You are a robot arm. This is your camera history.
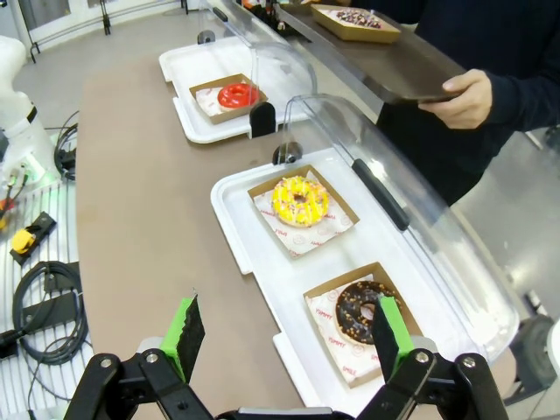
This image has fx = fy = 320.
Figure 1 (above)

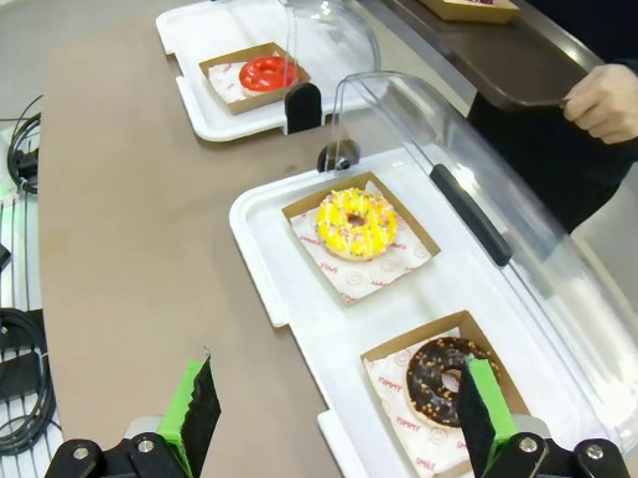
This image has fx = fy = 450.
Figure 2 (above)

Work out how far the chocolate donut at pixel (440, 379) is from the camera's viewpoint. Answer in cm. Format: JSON {"answer_cm": 40.4}
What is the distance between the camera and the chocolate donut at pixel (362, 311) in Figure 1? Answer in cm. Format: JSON {"answer_cm": 41.0}
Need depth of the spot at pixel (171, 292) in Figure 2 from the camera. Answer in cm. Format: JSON {"answer_cm": 48.3}
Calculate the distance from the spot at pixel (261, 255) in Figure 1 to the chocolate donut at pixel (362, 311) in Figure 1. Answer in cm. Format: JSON {"answer_cm": 17.2}
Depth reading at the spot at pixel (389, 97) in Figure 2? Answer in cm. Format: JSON {"answer_cm": 40.8}
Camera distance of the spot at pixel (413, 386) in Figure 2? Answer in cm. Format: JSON {"answer_cm": 40.2}
